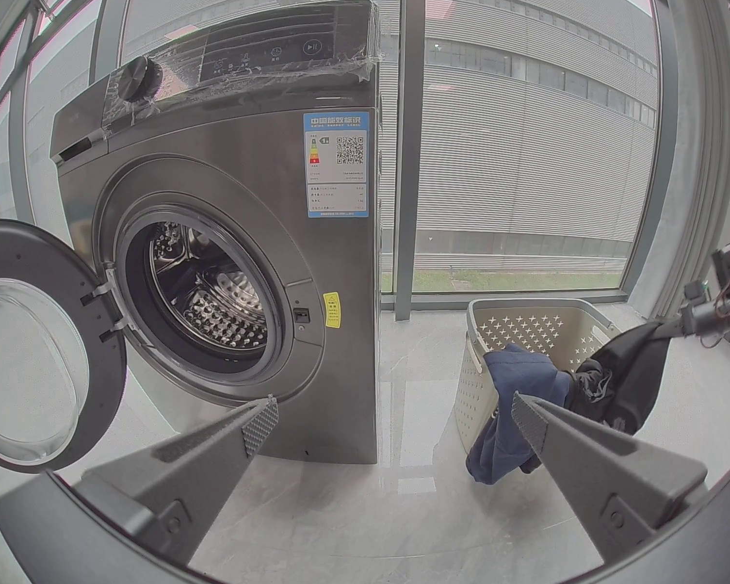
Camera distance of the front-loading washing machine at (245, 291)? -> I'd say 0.640 m.
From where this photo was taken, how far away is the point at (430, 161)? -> Close to 0.889 m.
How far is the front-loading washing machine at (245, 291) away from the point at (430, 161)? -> Close to 0.804 m.
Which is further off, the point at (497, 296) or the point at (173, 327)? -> The point at (497, 296), it's more distant.
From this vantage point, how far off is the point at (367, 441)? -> 0.491 m.
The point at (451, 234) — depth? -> Looks like 1.047 m.
